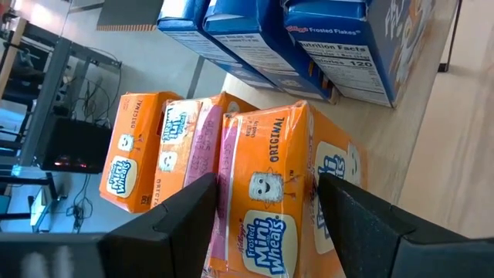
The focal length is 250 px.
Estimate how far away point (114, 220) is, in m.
2.20
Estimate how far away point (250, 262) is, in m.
0.09
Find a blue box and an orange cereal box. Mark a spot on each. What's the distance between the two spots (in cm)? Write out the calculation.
Blue box: at (359, 35), depth ~ 9.7 cm
Orange cereal box: at (191, 133), depth ~ 12.0 cm
Gap across the image ~ 8.0 cm
Depth gap = 12.0 - 9.7 = 2.3 cm
Straight-line distance = sqrt(gap across the image**2 + depth gap**2) = sqrt(8.0**2 + 2.3**2) = 8.3 cm
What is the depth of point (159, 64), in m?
2.27
